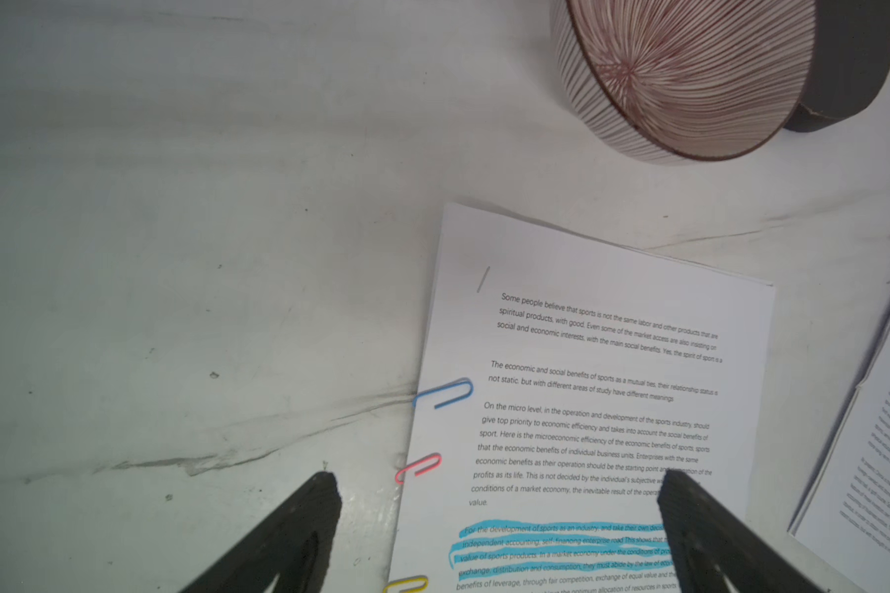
Estimate the left/right move needed to align the gripper with the striped bowl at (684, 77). Report lengths in cm. 9.4 centimeters right
In this image, how far are the gripper's fingertips from the blue paperclip at (463, 381)? Report lengths in cm. 6.6 centimeters
Determine if the end effector, advanced 20 centimeters along its pointing direction, would still be short of the striped bowl. Write 1 for yes and 0 for no. 0
In the gripper's camera frame: up or down to point at the striped bowl? Up
